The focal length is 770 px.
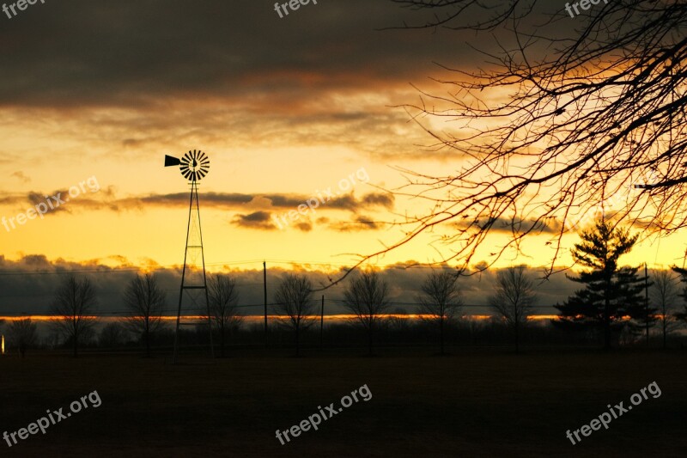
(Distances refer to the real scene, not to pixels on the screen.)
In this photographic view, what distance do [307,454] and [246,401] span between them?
9661 millimetres

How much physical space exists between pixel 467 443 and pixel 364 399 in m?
7.96

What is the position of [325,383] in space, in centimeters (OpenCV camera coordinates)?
(-79, 692, 3434)

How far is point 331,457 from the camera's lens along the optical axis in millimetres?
18047

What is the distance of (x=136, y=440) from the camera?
2084 cm

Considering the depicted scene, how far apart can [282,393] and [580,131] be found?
2488cm

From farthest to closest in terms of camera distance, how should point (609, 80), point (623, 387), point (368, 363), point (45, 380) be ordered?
point (368, 363)
point (45, 380)
point (623, 387)
point (609, 80)

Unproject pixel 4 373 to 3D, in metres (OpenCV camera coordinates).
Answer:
(-20.07, 8.55, 45.47)

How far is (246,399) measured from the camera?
2825 cm

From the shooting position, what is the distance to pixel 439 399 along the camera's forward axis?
27844 mm

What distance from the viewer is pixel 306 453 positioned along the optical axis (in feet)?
61.5

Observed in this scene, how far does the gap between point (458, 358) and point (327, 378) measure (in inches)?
1138

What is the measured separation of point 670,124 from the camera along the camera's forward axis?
666 cm

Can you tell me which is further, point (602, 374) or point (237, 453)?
point (602, 374)

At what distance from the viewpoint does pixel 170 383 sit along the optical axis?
119ft

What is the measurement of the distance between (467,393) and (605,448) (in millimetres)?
10520

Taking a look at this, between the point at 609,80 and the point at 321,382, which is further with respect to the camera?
the point at 321,382

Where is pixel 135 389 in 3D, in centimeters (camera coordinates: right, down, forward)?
(-885, 682, 3259)

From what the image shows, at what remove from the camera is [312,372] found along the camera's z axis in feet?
142

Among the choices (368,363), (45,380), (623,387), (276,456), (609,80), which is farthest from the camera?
(368,363)

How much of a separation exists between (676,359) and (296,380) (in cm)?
3225

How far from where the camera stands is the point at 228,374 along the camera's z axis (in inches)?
1688

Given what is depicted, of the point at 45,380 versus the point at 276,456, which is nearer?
the point at 276,456
